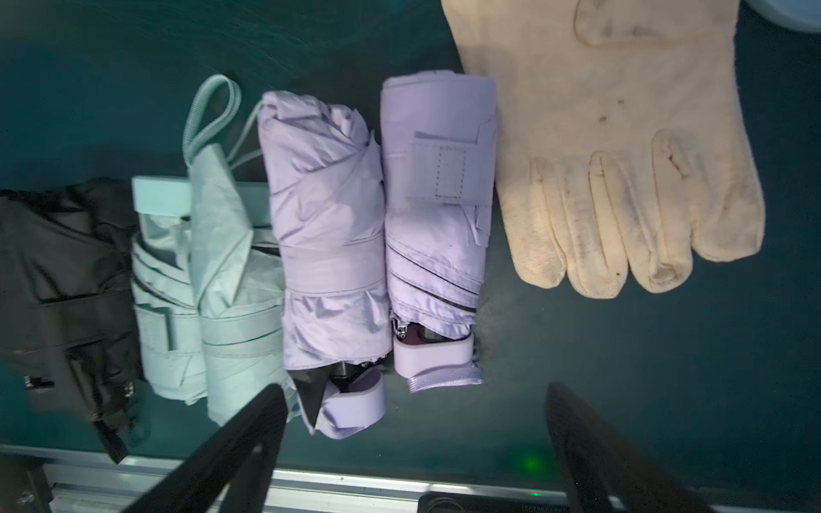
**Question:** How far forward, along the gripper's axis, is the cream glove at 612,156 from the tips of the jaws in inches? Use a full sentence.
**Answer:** The remaining forward travel before the fingers are even with the cream glove at 612,156 is 4.7 inches.

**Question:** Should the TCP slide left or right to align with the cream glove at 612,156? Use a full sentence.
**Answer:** The cream glove at 612,156 is positioned to the gripper's right.

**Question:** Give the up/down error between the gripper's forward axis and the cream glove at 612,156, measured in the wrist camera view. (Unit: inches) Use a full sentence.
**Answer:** In the wrist camera image, the vertical offset of the cream glove at 612,156 from the gripper's pointing line is 2.1 inches up.

